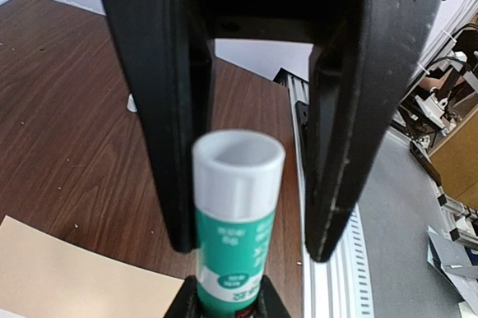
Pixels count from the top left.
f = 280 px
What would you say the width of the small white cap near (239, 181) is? About 1.8 cm
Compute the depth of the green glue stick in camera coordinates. About 5.8 cm
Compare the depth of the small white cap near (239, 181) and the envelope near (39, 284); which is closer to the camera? The small white cap
